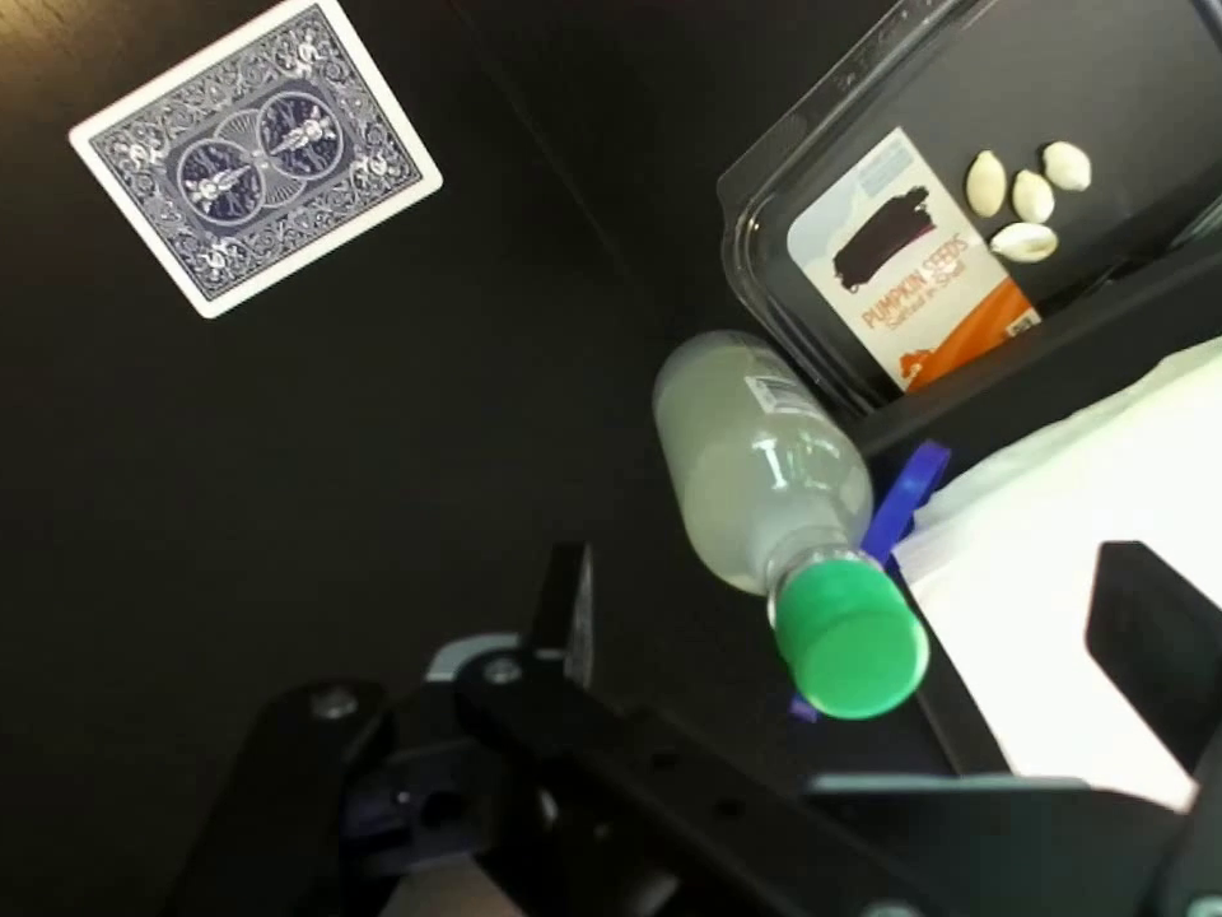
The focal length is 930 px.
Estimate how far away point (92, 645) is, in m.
0.339
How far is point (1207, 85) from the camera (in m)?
0.294
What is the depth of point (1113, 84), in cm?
29.2
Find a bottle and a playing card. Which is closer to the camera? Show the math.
Bottle: at (769, 475), depth ≈ 20.8 cm
Playing card: at (253, 157), depth ≈ 28.3 cm
Compare the depths: 20.8 < 28.3
Closer to the camera: bottle
